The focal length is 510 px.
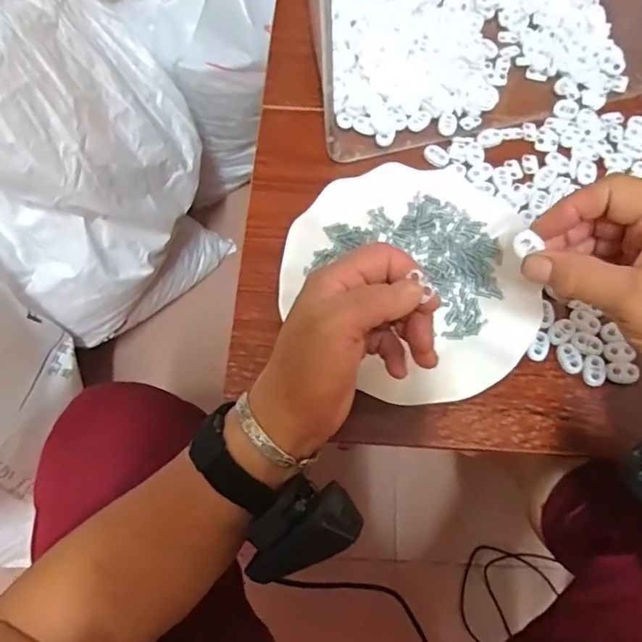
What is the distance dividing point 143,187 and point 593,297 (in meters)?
0.576

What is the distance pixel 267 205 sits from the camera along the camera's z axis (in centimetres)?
42.5

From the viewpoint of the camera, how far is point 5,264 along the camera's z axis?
2.115ft

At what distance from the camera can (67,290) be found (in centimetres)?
69.5

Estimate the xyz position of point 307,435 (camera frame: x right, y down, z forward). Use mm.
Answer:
(-7, 61, 272)

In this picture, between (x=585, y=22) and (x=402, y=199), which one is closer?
(x=402, y=199)

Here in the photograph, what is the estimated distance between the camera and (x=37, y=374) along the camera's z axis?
691mm

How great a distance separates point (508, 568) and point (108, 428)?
657 millimetres

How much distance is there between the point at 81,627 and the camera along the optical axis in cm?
27.3

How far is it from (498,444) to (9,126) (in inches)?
20.86

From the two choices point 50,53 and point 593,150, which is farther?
point 50,53

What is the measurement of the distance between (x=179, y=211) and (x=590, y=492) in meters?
0.618

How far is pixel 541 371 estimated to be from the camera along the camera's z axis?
0.371 m

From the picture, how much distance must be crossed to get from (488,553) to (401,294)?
2.278 ft

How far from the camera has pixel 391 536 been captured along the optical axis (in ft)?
2.717

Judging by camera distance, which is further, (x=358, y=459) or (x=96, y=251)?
(x=358, y=459)

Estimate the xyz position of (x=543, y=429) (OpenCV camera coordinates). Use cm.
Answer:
(15.5, 7.5, 35.5)

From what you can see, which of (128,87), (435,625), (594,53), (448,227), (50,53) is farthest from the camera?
(435,625)

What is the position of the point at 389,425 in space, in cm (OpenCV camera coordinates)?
(4.8, 7.3, 35.4)

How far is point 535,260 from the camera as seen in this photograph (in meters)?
0.282

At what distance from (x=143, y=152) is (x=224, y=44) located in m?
0.216

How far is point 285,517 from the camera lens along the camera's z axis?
269mm

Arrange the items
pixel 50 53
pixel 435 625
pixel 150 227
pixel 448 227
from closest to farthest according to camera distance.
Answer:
pixel 448 227 → pixel 50 53 → pixel 150 227 → pixel 435 625
